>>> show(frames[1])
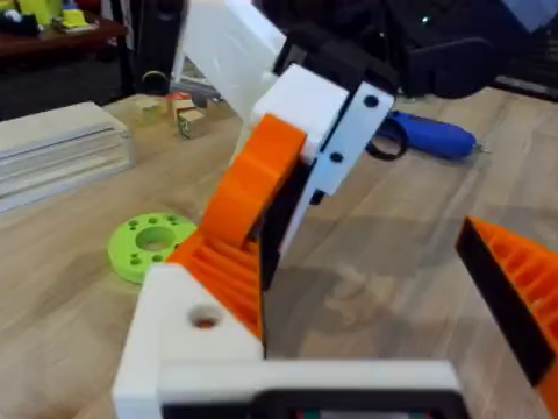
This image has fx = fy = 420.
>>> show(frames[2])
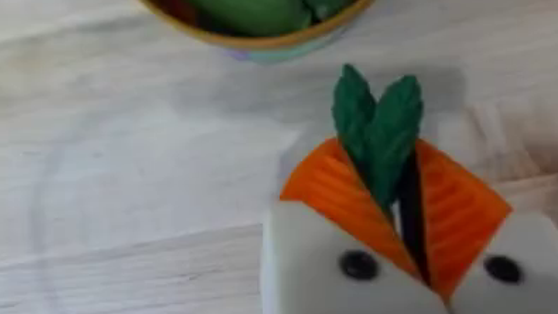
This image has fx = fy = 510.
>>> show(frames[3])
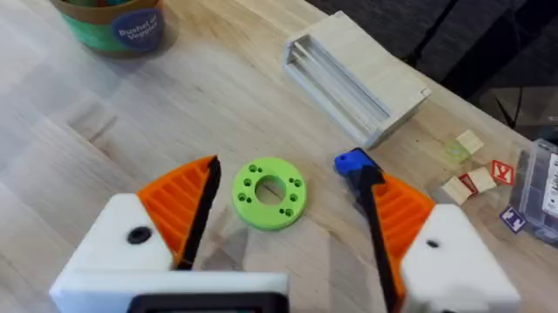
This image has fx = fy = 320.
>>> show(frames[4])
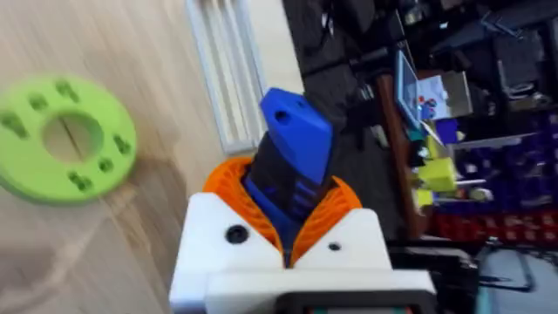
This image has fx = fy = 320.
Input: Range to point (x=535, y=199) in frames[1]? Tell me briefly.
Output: Close to 54.4 cm.
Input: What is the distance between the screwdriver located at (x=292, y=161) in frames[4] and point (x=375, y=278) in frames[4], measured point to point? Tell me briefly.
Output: 6.0 cm or so.
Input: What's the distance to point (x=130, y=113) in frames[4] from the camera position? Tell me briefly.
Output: Maybe 26.5 cm.
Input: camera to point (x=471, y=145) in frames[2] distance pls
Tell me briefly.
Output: 30.2 cm, roughly.
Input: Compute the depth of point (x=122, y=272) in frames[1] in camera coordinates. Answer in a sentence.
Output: Its depth is about 37.6 cm.
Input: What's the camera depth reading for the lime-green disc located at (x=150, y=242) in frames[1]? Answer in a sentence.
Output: I'd estimate 41.9 cm.
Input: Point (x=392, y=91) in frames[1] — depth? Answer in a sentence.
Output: That's 22.0 cm.
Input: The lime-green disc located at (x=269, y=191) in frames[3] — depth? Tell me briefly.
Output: Maybe 39.4 cm.
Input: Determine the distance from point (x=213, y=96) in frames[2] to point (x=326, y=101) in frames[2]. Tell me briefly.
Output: About 6.8 cm apart.
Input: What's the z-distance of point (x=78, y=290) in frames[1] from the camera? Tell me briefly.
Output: 36.9 cm, roughly.
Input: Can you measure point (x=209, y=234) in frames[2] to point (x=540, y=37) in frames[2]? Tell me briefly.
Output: approx 22.2 cm
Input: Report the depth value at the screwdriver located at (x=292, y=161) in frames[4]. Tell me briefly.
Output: Looks like 15.0 cm.
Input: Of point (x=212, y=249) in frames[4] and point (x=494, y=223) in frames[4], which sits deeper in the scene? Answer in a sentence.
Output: Point (x=494, y=223) in frames[4] is more distant.
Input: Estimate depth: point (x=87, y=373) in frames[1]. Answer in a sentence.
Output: I'd say 30.7 cm.
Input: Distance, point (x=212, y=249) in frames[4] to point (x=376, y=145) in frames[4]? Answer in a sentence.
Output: The distance is about 324.9 cm.
